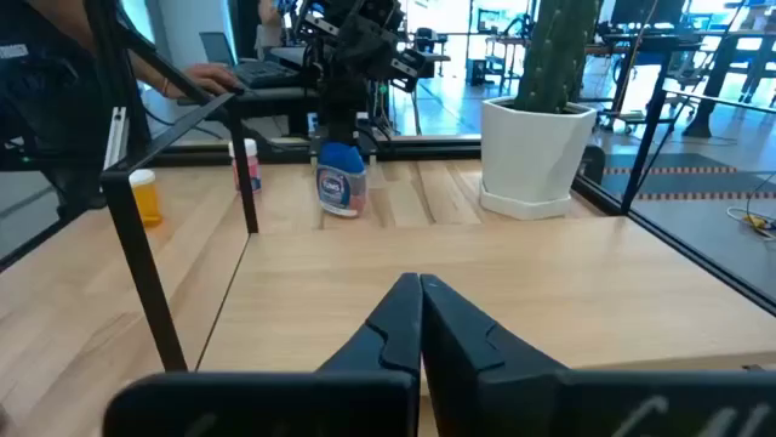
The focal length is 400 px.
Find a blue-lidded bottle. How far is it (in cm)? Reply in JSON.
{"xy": [341, 163], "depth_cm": 49.3}
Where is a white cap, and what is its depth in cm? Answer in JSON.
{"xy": [147, 180], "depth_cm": 48.5}
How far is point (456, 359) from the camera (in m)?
0.069
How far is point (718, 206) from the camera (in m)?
2.358
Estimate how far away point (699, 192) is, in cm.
252.5
